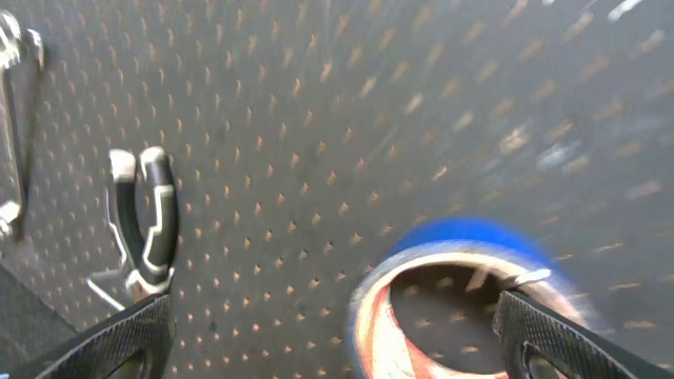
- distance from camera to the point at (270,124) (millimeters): 204
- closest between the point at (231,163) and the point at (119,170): point at (231,163)
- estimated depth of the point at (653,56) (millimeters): 139
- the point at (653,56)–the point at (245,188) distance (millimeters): 207
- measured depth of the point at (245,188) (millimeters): 216
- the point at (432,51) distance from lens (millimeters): 168
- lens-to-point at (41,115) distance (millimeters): 285
